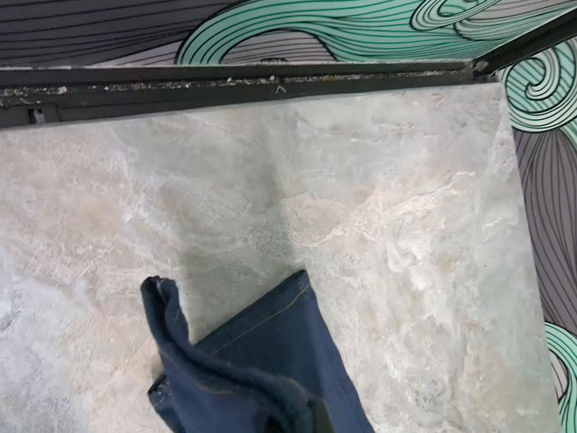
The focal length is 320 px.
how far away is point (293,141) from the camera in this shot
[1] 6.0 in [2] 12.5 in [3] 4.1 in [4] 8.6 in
2
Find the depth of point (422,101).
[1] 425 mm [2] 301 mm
1
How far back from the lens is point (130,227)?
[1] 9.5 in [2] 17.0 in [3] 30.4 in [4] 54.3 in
1
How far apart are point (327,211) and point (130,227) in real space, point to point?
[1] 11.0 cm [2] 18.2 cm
2
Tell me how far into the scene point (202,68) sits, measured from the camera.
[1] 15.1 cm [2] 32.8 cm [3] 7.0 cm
2
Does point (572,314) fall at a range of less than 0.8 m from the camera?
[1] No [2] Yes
2
